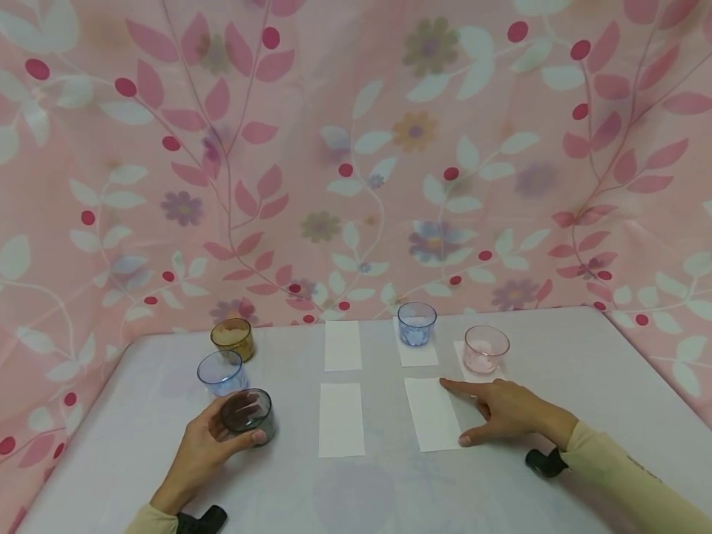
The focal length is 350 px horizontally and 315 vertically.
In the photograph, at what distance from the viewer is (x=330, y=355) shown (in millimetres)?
673

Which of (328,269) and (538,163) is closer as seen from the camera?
(538,163)

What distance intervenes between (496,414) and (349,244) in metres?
0.384

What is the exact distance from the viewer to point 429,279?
2.280ft

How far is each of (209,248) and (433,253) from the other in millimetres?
404

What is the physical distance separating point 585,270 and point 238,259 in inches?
26.70

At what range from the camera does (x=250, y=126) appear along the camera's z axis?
0.474m

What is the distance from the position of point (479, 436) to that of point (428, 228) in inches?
14.82

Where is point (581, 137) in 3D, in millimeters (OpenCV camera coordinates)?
(341, -218, 531)

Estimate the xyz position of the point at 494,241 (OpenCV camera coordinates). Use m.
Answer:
(0.257, -0.052, 0.644)

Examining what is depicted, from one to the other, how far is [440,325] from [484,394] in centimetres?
20.1

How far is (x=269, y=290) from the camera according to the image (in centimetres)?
70.7

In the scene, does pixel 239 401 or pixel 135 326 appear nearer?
pixel 239 401

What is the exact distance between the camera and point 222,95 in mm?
470

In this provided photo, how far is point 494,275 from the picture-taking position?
693 mm

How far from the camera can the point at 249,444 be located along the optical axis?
1.555 feet

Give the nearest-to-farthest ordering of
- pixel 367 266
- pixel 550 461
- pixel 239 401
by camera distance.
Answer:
pixel 550 461 < pixel 239 401 < pixel 367 266

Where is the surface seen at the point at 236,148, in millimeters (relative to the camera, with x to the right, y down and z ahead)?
(-173, -190, 498)

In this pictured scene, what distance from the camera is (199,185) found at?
552 mm

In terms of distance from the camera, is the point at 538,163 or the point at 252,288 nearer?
the point at 538,163

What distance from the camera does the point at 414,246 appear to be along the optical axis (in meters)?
0.646

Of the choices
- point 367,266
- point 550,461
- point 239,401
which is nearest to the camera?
point 550,461

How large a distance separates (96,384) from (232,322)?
0.255 m
